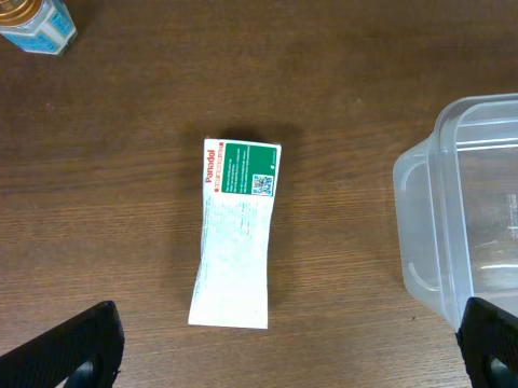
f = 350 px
After spinning the image half a turn, is the bottle at (32, 22) on the left-hand side? Answer: No.
Does moving the bottle at (32, 22) to the image centre require decreasing its x-coordinate? Answer: No.
